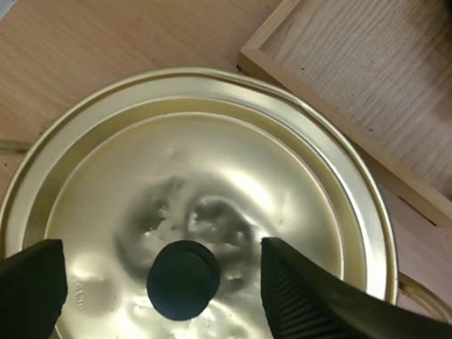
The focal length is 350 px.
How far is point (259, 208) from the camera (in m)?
0.146
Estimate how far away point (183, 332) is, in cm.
14.3
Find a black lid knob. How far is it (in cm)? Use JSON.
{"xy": [184, 278], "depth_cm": 11.9}
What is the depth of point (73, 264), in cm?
15.2
